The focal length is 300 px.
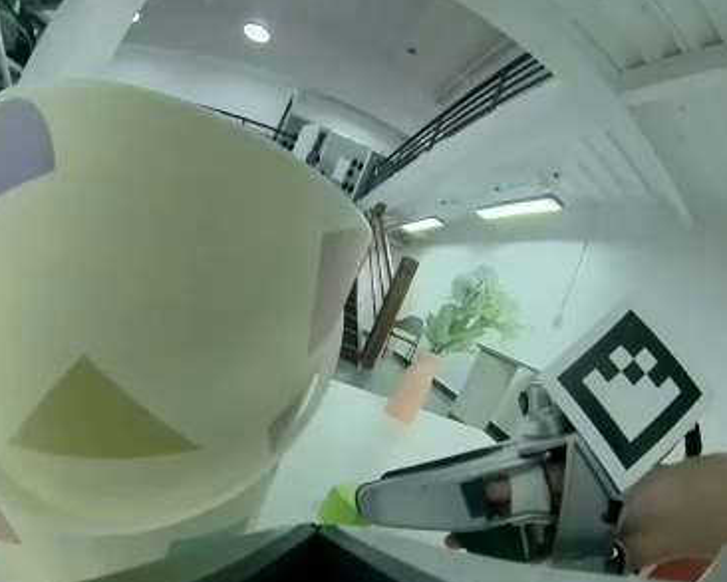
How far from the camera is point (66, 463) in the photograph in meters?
0.047

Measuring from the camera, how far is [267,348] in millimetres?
81

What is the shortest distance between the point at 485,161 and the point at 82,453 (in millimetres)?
3594

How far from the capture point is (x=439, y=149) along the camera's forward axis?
3582 mm

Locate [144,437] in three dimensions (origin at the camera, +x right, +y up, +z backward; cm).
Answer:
(-5.7, -3.6, -5.8)

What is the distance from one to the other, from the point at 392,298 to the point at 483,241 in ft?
5.675

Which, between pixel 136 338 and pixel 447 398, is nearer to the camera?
pixel 136 338

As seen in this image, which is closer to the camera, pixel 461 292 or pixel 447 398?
pixel 461 292

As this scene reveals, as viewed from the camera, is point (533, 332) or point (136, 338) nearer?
point (136, 338)

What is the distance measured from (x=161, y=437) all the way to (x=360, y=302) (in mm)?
3922

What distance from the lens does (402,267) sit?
10.576 ft

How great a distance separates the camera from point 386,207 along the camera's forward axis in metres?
5.115

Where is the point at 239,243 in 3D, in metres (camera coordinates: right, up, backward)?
(-0.028, 0.012, -0.068)

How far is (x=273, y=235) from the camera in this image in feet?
0.240

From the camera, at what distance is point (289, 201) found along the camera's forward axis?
7.4 cm

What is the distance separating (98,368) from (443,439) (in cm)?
53.2

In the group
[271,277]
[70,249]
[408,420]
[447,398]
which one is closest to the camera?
[70,249]

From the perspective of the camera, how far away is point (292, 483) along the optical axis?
20.2 cm

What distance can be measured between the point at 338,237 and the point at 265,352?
41mm

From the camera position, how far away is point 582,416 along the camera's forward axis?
0.360 feet

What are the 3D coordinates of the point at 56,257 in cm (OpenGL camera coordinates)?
(-6.4, 1.2, -4.6)

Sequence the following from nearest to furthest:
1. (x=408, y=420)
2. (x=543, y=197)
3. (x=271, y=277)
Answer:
(x=271, y=277) → (x=408, y=420) → (x=543, y=197)

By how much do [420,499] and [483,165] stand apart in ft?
11.776
